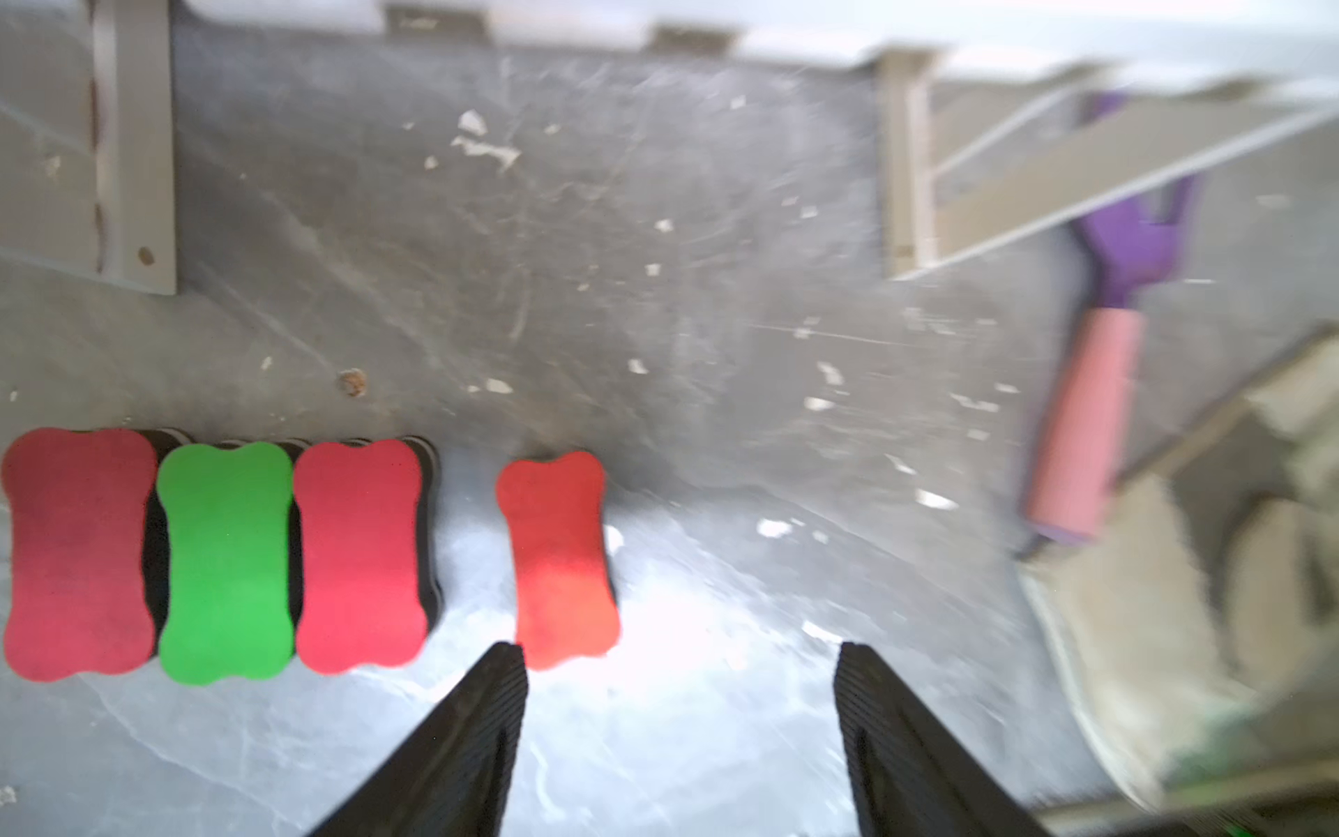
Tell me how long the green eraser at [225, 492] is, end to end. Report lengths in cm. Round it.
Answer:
around 7 cm
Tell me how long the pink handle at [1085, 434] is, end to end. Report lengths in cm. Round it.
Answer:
around 11 cm
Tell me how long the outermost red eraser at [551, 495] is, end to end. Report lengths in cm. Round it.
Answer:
around 7 cm
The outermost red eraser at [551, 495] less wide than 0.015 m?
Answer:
no
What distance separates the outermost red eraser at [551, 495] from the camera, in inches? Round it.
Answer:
around 7 in
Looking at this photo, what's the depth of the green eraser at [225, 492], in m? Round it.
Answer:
around 0.15 m
